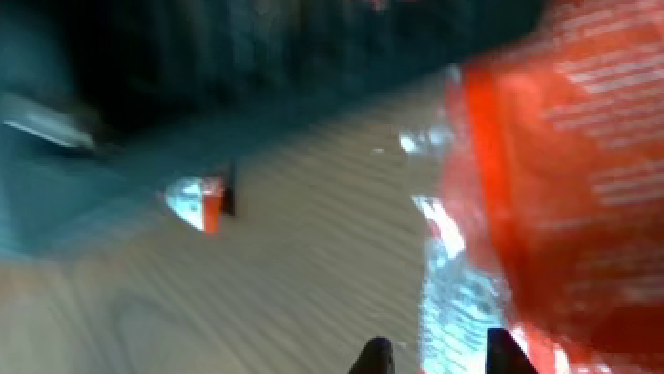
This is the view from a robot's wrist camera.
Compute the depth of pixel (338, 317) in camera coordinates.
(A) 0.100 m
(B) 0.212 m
(B) 0.212 m

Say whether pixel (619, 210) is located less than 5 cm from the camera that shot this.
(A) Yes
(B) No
(B) No

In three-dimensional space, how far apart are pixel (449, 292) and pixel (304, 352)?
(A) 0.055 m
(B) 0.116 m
(B) 0.116 m

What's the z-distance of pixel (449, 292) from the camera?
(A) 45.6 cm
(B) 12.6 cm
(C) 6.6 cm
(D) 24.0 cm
(B) 12.6 cm

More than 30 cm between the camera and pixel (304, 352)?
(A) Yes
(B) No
(B) No

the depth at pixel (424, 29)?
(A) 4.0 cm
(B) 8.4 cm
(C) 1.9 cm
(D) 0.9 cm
(B) 8.4 cm

